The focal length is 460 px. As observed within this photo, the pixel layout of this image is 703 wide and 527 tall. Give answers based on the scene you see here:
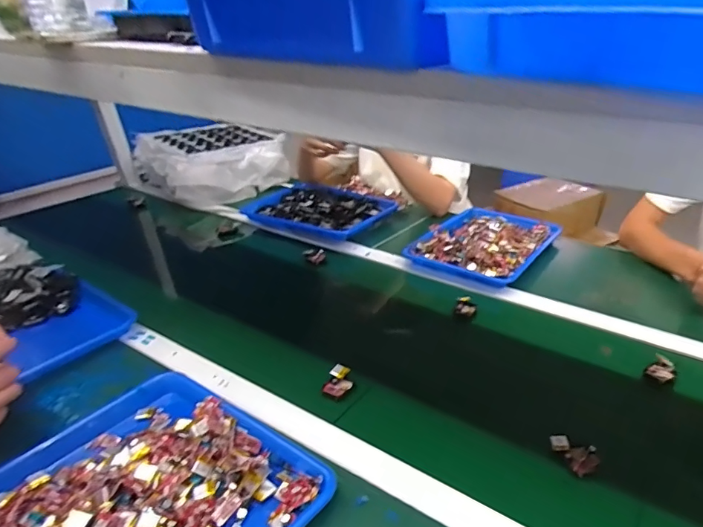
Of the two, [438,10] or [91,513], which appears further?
[91,513]

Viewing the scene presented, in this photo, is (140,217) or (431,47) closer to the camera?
(431,47)

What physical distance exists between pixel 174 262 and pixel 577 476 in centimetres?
123.7

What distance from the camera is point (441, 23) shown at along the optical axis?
0.289 m

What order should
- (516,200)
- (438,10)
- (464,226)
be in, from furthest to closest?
1. (516,200)
2. (464,226)
3. (438,10)

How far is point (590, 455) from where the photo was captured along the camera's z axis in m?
0.478

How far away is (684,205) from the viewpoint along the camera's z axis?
0.889 metres

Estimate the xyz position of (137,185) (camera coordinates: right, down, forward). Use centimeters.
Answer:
(-57.4, -20.5, 143.3)

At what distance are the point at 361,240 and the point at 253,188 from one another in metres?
0.431

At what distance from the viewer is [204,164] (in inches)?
50.62

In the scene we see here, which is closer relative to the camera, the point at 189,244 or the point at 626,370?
the point at 626,370

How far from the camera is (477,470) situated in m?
0.518

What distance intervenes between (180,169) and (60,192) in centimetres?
84.2

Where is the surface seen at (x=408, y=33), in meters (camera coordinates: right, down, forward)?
(0.039, -0.142, 0.302)

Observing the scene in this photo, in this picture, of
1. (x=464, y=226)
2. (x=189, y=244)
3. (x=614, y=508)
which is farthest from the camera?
(x=189, y=244)

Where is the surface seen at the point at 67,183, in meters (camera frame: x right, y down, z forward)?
(-0.955, -0.262, 1.833)

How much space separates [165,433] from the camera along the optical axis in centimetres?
55.5

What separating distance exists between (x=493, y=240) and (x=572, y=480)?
21.90 inches

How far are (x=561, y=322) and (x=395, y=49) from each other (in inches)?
23.01

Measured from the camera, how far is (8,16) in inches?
28.21

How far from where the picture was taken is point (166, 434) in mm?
554

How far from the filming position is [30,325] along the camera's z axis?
33.36 inches

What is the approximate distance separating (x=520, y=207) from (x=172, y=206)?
1660 mm
